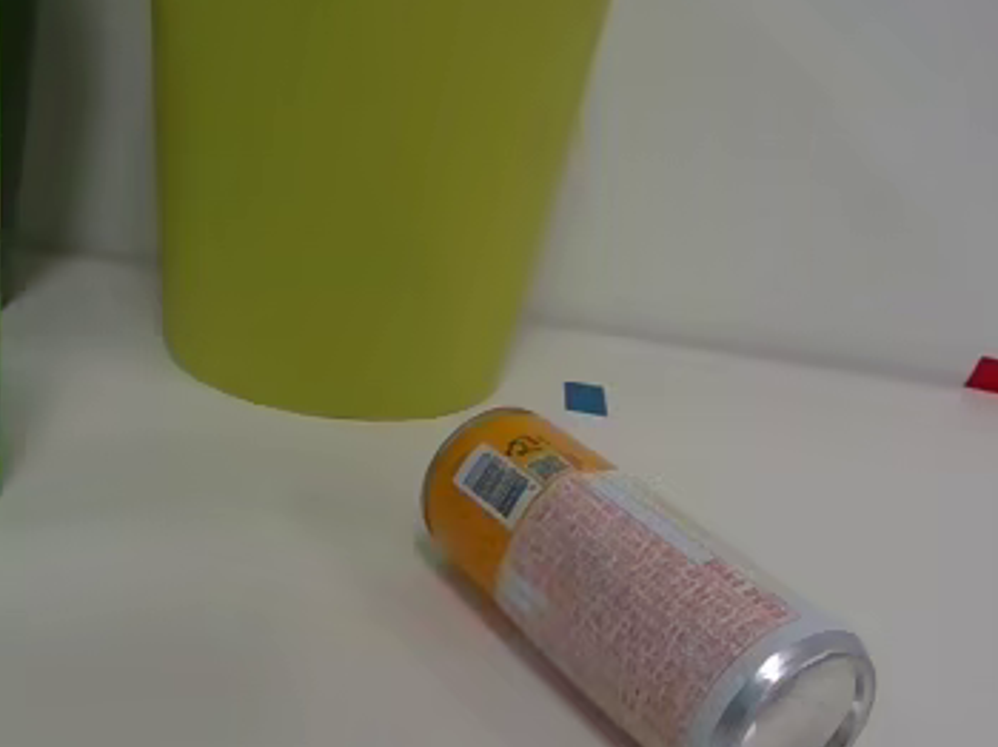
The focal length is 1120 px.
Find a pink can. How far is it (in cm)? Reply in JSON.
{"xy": [645, 594], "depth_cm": 27.4}
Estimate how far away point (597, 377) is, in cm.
54.5
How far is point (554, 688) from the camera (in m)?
0.31
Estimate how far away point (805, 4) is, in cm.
52.1
